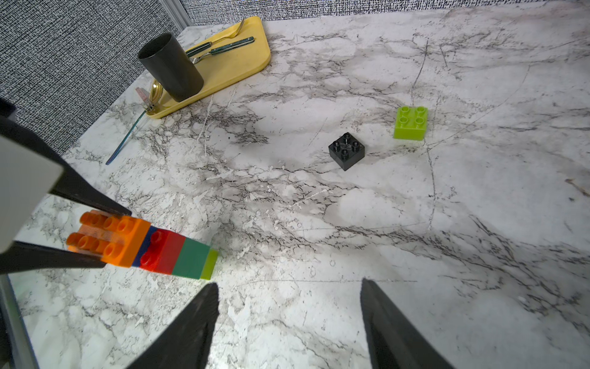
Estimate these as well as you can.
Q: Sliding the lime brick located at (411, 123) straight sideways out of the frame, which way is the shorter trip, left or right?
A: right
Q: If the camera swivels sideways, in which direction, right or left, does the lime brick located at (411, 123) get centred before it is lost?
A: right
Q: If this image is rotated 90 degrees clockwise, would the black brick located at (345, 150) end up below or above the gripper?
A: below
